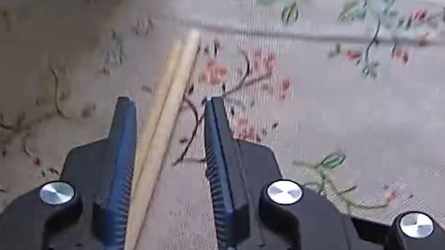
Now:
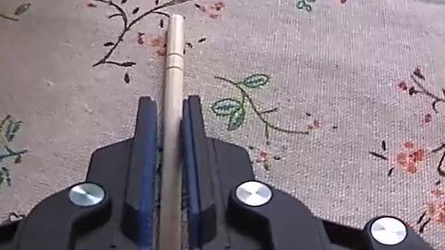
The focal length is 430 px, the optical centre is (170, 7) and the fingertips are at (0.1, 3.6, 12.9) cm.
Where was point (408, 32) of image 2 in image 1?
out of view
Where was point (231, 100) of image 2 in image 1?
[312, 184]
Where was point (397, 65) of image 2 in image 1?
out of view
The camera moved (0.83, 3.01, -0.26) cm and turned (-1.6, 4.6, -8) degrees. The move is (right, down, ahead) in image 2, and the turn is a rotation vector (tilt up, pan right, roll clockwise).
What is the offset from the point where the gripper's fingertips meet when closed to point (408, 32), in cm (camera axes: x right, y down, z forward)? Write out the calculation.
In image 1: out of view, so can't triangulate
Estimated depth ≈ 14.4 cm
Right of the camera ≈ 8.9 cm
Down from the camera ≈ 0.9 cm
Offset = (right, down, depth) - fingertips = (8.9, 0.9, 14.4) - (0.1, 3.6, 12.9) = (8.8, -2.7, 1.5) cm
Between the fingers? no
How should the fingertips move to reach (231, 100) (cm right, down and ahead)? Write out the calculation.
In image 1: (312, 184)
Lens distortion: too large to triangulate
Estimated depth ≈ 13.5 cm
Right of the camera = (x - centre x) · depth / focal length = (231 - 170) · 13.5 / 430 = 1.9 cm
Down from the camera = (y - centre y) · depth / focal length = (100 - 7) · 13.5 / 430 = 2.9 cm
Offset = (right, down, depth) - fingertips = (1.9, 2.9, 13.5) - (0.1, 3.6, 12.9) = (1.8, -0.7, 0.6) cm
Between the fingers? maybe
